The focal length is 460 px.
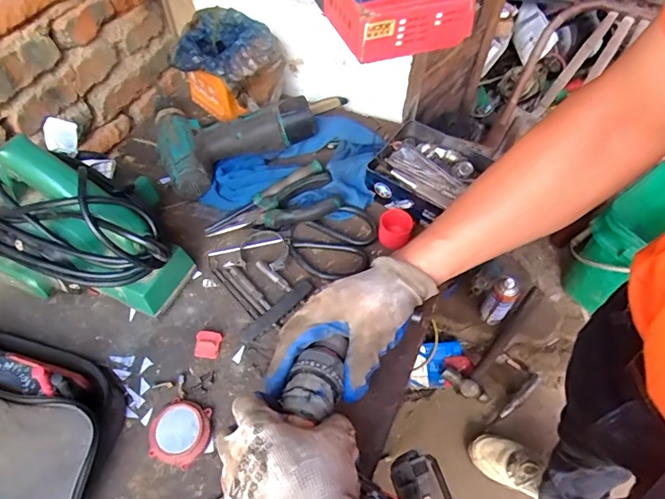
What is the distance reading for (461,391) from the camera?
4.345 feet

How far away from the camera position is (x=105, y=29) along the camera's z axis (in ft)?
2.365

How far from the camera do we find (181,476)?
0.401 m

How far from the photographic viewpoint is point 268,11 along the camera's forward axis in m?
0.647

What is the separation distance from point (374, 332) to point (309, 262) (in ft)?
0.557

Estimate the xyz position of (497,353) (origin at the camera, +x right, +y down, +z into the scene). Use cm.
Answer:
(45.2, 28.7, 133.0)

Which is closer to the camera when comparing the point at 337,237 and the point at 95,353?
the point at 95,353

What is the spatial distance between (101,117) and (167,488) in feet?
2.141

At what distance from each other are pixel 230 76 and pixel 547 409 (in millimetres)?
1220

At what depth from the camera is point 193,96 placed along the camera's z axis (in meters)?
0.693

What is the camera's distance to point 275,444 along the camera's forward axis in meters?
0.301

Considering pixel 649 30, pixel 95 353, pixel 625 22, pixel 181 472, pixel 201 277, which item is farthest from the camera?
pixel 625 22

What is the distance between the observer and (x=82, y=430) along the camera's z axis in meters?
0.362

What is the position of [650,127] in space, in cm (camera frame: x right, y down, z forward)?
(23.6, -9.1, 37.0)

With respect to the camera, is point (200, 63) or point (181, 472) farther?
point (200, 63)

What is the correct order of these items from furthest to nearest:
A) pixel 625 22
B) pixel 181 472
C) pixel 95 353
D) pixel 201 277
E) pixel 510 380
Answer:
pixel 510 380
pixel 625 22
pixel 201 277
pixel 95 353
pixel 181 472

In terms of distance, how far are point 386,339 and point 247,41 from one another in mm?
439

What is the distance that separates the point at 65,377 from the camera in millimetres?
400

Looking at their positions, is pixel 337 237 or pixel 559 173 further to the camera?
pixel 337 237

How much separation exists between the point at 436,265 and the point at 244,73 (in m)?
0.362

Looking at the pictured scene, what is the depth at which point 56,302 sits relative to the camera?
488 mm

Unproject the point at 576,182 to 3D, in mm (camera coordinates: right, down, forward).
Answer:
(201, -56, 406)

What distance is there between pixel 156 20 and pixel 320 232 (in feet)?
1.841
